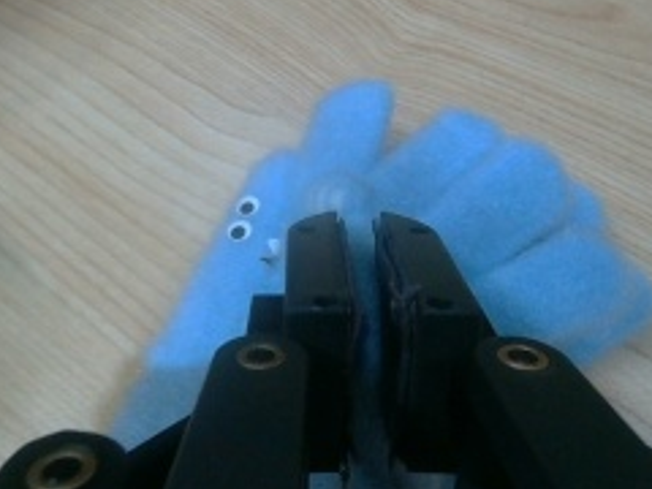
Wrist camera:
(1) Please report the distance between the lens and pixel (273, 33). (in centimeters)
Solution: That's 19.4 centimeters.
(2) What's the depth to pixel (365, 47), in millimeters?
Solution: 188 millimeters from the camera.
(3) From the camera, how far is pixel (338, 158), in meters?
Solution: Its depth is about 0.123 meters.
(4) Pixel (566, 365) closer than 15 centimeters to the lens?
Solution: Yep.
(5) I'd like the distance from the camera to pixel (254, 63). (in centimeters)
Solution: That's 18.9 centimeters.
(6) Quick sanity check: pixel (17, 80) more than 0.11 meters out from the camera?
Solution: Yep.
